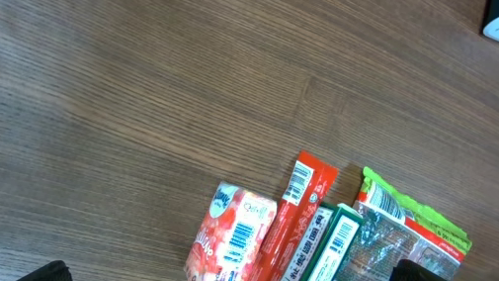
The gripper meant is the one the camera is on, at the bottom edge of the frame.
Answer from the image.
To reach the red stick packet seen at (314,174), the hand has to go right.
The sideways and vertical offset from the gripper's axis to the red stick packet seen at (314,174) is 2.6 in right and 1.8 in down.
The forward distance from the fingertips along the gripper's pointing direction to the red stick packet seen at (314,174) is 6.1 in.
